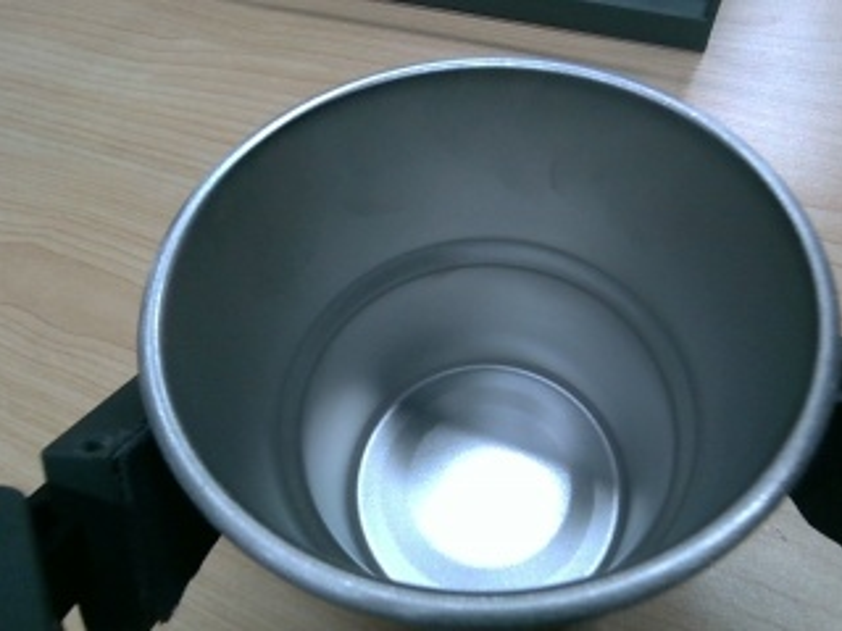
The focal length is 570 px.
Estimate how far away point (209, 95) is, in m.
0.231
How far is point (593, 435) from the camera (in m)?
0.115
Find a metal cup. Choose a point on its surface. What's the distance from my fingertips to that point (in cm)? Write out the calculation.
Where the fingertips would meet: at (506, 359), depth ~ 11.2 cm
Metal cup: at (493, 308), depth ~ 10.9 cm
Forward = object depth - fingertip depth = 10.9 - 11.2 = -0.3 cm
Right of the fingertips ~ -0.3 cm
Down from the fingertips ~ -1.0 cm
Distance = sqrt(forward**2 + right**2 + down**2) = sqrt((-0.3)**2 + (-0.3)**2 + (-1.0)**2) = 1.1 cm
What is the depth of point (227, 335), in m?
0.076
